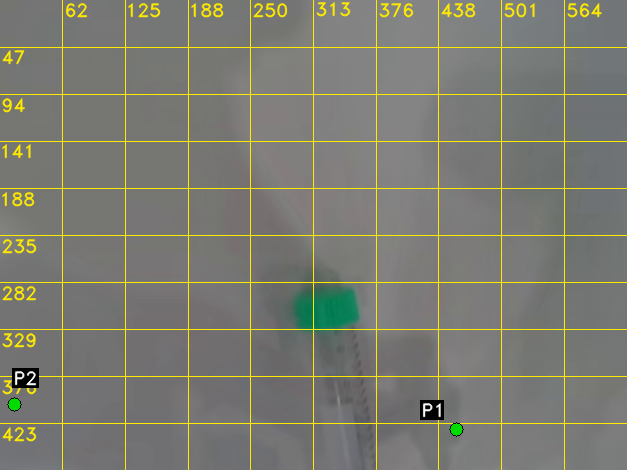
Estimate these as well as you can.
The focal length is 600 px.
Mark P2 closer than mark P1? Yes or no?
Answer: yes
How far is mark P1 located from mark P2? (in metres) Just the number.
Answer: 0.146
